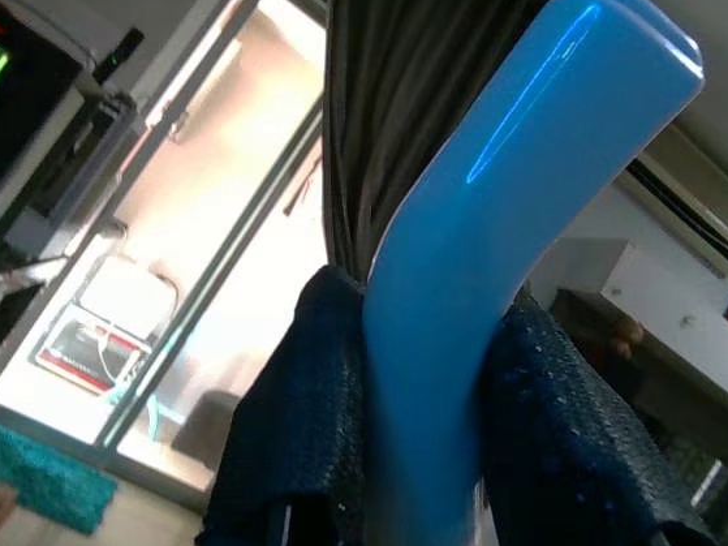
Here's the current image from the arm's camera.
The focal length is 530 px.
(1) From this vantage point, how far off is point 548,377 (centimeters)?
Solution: 6.5
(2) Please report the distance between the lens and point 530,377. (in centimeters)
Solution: 6.7
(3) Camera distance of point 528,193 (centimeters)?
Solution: 7.2
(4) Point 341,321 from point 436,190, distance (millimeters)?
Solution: 22
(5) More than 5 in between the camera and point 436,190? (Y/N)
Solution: N
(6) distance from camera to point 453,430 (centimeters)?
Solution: 7.7
